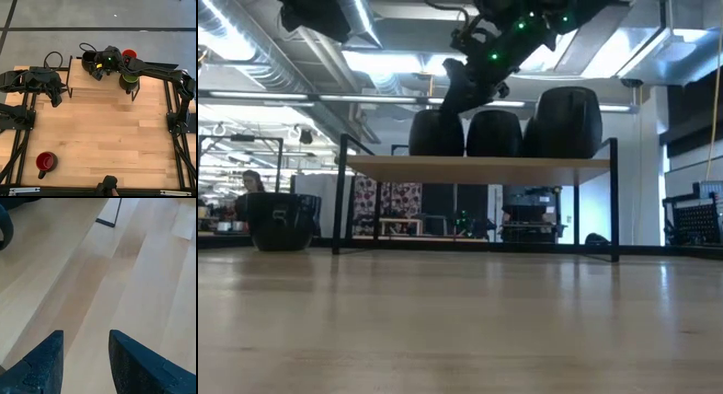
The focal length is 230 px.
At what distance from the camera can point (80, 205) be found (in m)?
0.36

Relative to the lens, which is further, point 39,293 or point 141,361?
point 39,293

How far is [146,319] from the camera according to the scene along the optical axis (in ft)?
1.45

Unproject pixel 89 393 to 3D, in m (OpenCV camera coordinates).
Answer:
(-0.014, 0.154, 0.366)

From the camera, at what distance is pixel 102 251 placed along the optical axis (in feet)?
1.67

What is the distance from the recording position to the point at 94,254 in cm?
50.3

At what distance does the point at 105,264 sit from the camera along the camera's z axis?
494 millimetres

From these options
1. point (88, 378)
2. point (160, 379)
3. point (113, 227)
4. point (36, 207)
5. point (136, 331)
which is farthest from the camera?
point (113, 227)

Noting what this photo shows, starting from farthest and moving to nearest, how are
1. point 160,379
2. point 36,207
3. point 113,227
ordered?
1. point 113,227
2. point 36,207
3. point 160,379

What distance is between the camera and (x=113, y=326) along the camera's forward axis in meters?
0.43

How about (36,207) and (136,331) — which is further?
(136,331)

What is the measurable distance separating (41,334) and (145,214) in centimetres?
38.0

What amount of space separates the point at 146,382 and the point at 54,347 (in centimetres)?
3.3

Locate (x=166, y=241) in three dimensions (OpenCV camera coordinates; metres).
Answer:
(0.149, -0.121, 0.543)

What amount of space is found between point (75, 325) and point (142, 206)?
0.36 m

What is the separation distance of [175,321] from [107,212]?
30.2 centimetres

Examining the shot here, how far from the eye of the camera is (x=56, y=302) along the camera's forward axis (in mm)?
438

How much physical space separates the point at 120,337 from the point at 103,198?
32.2cm

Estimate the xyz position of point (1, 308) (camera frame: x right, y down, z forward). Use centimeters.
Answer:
(-11.4, 1.5, 26.2)

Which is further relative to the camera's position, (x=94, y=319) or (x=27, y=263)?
(x=94, y=319)

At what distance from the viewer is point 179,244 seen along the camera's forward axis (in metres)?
0.54

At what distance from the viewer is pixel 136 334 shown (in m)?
0.43

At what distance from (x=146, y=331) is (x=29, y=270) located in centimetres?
24.2
